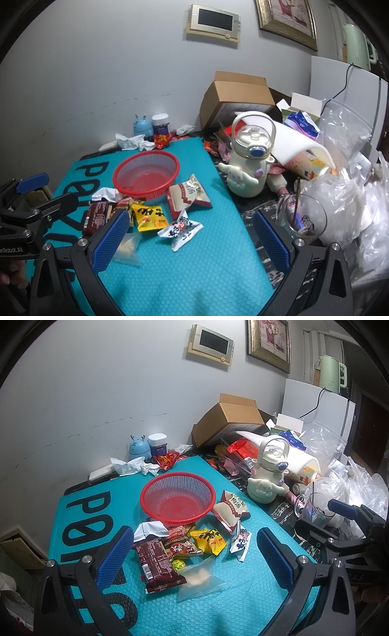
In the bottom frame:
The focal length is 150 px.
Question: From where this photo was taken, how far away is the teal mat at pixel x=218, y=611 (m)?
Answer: 0.188 metres

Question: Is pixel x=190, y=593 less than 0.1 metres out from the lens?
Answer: No

